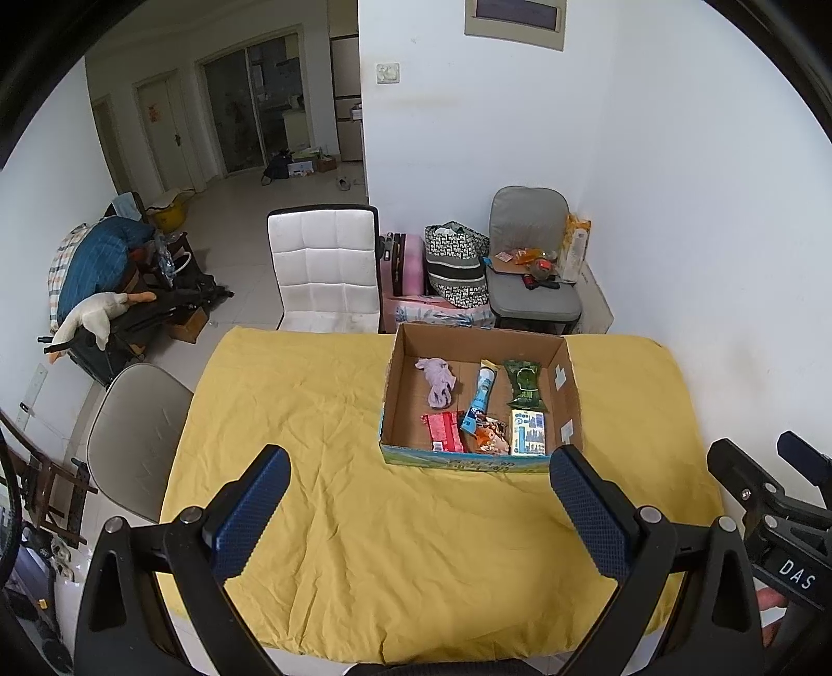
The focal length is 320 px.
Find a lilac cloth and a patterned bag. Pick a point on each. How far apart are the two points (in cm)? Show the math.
Lilac cloth: at (437, 372), depth: about 62.6 cm
Patterned bag: at (455, 249), depth: about 124.4 cm
Offset across the image: about 46.8 cm
Depth offset = 124.4 - 62.6 = 61.8 cm
Distance = sqrt(offset across the image^2 + depth offset^2) = sqrt(46.8^2 + 61.8^2) = 77.5 cm
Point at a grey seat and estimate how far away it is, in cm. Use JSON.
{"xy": [151, 423], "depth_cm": 59.1}
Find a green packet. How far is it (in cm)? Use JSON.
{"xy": [521, 372], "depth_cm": 62.8}
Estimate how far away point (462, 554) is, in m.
0.460
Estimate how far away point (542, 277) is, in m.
1.335
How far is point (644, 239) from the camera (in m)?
0.810
